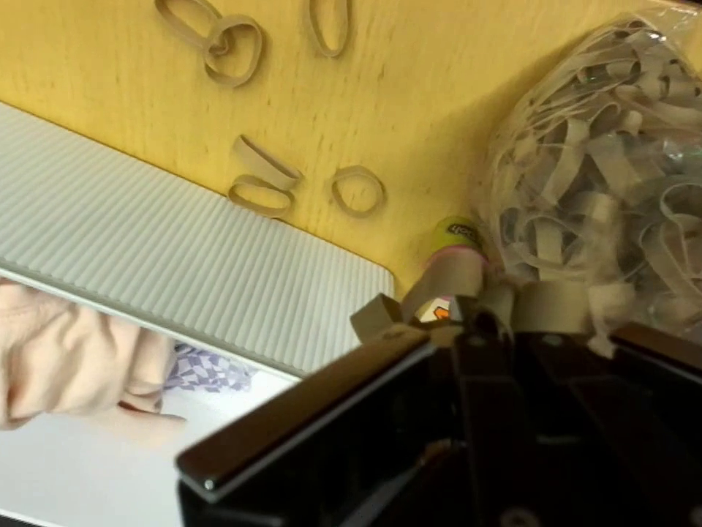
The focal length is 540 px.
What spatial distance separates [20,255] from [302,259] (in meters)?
0.179

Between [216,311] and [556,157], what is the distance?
0.220m

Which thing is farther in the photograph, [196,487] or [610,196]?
[610,196]

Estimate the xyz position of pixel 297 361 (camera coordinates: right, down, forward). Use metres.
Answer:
(-0.033, 0.061, 0.339)

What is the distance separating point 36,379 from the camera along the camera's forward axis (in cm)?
35.9

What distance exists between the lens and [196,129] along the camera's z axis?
1.355ft

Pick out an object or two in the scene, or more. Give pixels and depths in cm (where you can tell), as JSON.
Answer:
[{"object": "white bin", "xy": [148, 220], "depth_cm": 37.9}, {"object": "held bands", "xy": [548, 304]}]

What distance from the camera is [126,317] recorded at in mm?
313

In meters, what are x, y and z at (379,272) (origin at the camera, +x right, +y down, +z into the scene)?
(0.024, 0.008, 0.452)

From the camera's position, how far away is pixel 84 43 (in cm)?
38.6

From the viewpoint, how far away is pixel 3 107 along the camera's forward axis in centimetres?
41.3

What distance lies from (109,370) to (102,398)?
3.0cm

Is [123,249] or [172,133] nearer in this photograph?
[123,249]

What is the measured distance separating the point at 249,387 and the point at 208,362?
5.8 centimetres

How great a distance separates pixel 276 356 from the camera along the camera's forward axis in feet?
1.103

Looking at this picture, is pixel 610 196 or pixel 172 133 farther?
pixel 172 133

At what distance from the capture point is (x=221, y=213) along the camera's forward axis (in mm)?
421

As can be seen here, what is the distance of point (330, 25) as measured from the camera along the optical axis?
35.4 centimetres
